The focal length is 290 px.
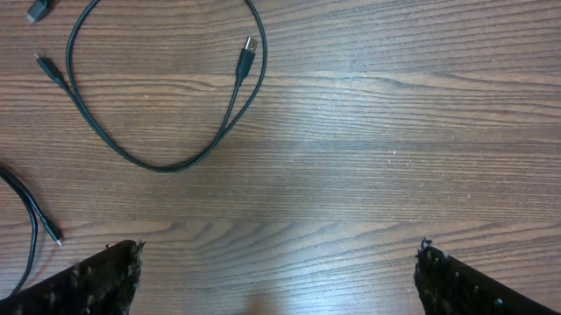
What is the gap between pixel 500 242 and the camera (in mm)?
320

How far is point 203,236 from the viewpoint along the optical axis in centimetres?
32.2

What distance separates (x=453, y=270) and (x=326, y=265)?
266 mm

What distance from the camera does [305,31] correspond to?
294 millimetres

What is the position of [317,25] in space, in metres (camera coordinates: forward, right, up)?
(0.294, 0.038, 0.137)

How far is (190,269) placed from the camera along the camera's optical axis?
0.327 metres

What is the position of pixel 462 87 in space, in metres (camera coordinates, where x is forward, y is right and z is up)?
(0.300, 0.192, 0.075)

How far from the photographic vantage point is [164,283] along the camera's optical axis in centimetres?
32.9

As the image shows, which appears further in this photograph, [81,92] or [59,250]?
[59,250]

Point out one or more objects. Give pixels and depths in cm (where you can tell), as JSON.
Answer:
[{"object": "looped cable", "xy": [163, 169]}, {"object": "USB plug", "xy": [247, 54], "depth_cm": 29.3}]

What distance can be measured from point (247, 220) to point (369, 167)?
0.147 m

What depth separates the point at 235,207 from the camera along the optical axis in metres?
0.318

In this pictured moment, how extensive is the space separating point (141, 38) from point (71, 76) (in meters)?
0.085

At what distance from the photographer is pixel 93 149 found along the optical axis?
311mm

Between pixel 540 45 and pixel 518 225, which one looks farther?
pixel 518 225

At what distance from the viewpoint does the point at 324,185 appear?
1.029 ft

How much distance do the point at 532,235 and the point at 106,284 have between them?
0.414 metres
